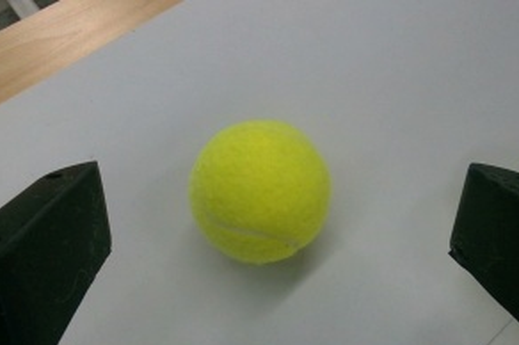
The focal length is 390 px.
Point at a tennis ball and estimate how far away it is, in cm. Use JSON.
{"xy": [260, 184], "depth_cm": 15.3}
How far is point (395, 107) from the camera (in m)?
0.244
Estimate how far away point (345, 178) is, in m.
0.223
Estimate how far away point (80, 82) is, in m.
0.263
